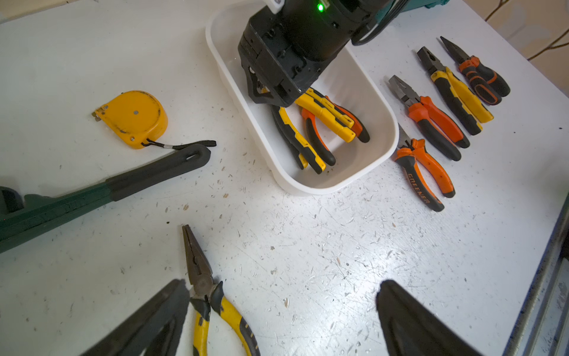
Nudging the pipe wrench at (92, 194) sideways with fingers on its left side in the camera's view: toward the gripper or away from the gripper?
Toward the gripper.
Pulling a blind down over this picture from the top, which disappears first: the tape measure at (132, 119) or the pipe wrench at (92, 194)?
The tape measure.
